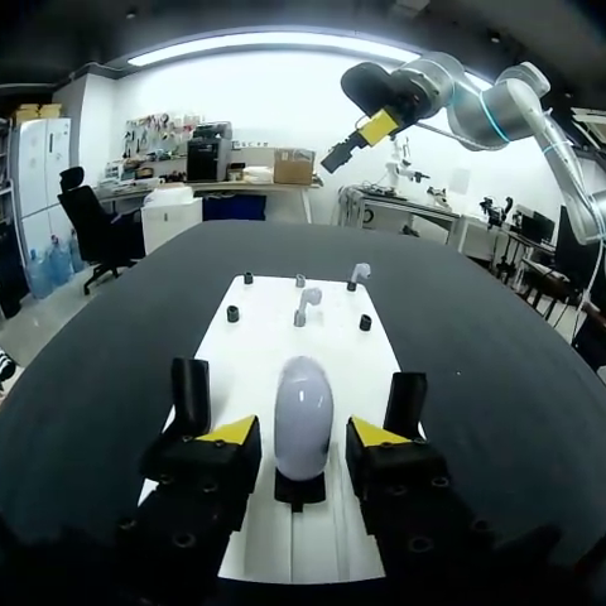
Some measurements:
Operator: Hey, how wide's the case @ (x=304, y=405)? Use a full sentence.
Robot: The span of the case @ (x=304, y=405) from edge to edge is 2.3 centimeters.
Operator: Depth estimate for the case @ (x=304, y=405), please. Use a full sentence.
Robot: The range from the camera to the case @ (x=304, y=405) is 9.8 centimeters.
